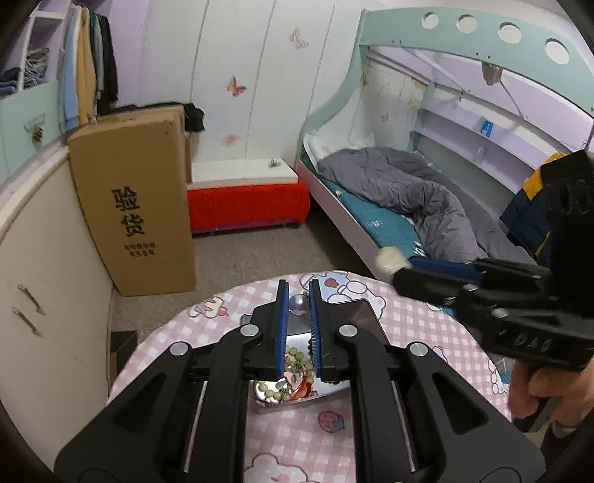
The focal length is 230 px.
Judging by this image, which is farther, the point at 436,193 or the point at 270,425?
the point at 436,193

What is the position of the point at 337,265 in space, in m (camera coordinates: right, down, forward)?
(0.236, 0.218, 1.387)

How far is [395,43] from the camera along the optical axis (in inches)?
35.44

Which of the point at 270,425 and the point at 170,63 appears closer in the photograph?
the point at 270,425

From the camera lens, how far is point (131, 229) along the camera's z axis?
0.728 metres

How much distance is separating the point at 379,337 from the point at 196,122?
121.3 centimetres

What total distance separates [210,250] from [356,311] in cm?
118.9

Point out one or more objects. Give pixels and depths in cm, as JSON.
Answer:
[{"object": "silver ball", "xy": [298, 304], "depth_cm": 12.7}]

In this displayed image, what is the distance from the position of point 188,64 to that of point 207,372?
144.8cm

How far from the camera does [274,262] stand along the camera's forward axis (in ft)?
4.331

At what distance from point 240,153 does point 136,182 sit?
89.6 centimetres

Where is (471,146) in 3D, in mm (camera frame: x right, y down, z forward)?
(1366, -658, 1343)

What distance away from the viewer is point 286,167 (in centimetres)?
144.6

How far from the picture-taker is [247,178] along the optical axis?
1.261 meters

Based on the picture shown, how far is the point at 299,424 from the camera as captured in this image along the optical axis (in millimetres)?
175

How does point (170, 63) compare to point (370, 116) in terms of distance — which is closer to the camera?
point (170, 63)

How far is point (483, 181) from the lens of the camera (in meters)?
1.298

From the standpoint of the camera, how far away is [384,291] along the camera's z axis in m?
0.340
